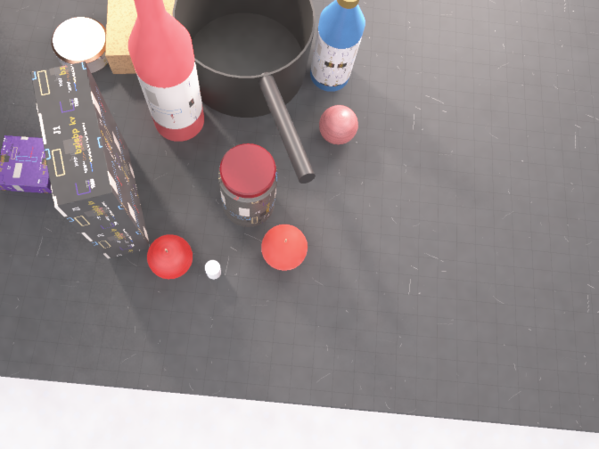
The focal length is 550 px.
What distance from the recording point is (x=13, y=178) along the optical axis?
0.76 m

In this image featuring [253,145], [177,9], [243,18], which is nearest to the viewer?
[253,145]

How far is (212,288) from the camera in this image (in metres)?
0.76

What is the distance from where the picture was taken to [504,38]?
928 millimetres

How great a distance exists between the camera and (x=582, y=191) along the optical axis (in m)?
0.85

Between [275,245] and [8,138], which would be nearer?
[275,245]

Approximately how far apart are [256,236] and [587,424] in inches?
20.53

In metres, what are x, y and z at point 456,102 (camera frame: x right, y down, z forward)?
(0.253, -0.197, 0.883)

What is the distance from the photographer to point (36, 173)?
0.76 meters

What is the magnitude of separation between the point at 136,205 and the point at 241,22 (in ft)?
1.19

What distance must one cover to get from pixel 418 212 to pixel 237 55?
378mm

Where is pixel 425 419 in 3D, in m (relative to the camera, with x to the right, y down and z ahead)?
(0.313, 0.484, 1.359)

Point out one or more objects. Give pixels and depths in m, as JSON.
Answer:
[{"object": "box", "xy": [22, 166], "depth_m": 0.763}, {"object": "cap", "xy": [213, 269], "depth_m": 0.738}, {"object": "pot", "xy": [252, 52], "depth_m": 0.875}]

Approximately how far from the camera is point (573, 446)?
4.493ft

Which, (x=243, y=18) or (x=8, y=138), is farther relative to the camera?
(x=243, y=18)

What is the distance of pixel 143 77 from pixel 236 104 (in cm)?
16.9

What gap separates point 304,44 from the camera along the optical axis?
0.86 m

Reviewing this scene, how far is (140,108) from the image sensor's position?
833mm
